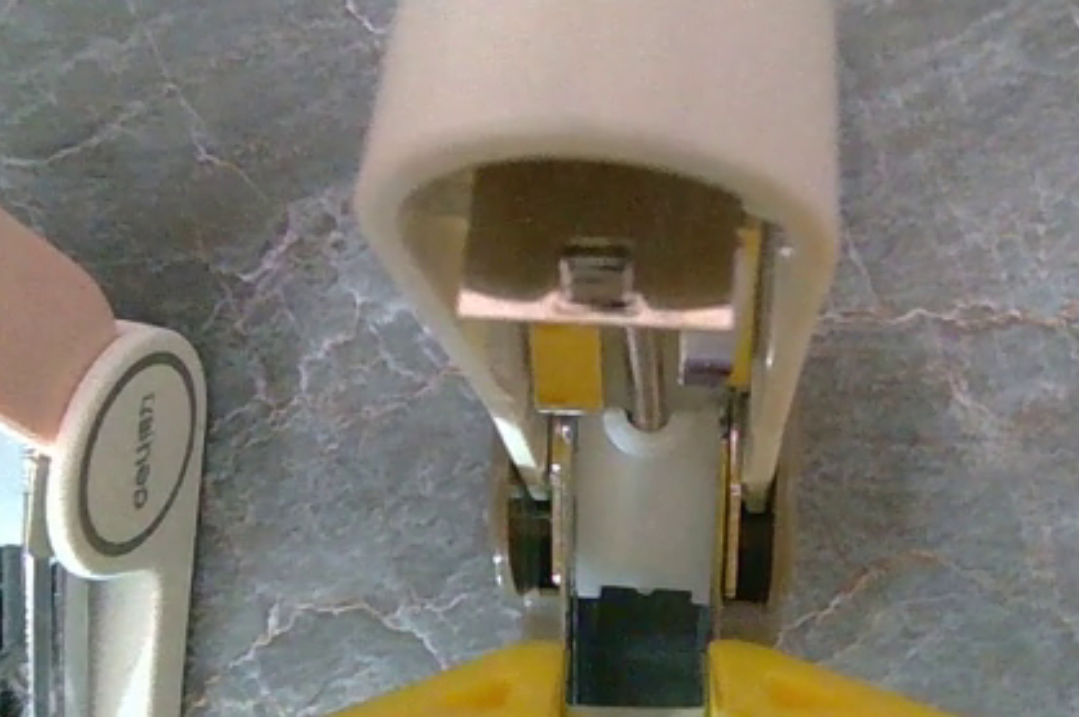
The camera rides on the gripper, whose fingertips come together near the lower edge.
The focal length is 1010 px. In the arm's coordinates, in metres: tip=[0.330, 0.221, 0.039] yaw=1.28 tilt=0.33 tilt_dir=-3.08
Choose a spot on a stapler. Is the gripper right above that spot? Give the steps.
Stapler: at (21, 640)
Going straight down, the gripper lands at: (644, 678)
Error right in the image ≈ -0.066 m
Error up in the image ≈ -0.002 m
Image right, in the arm's axes = (cos(yaw), sin(yaw)) = (cos(1.28), sin(1.28)) = (0.287, 0.958)
Image up, in the arm's axes = (-sin(yaw), cos(yaw)) = (-0.958, 0.287)
Move = error right × image right + error up × image up = -0.066 × (0.287, 0.958) + (-0.002) × (-0.958, 0.287) = (-0.017, -0.064) m
Goal = tip + move = (0.330, 0.221) + (-0.017, -0.064) = (0.313, 0.157) m
Length of the move = √((-0.017)² + (-0.064)²) = 0.066 m
Lined up (within 0.02 m)? 0.066 ≥ 0.02, so no
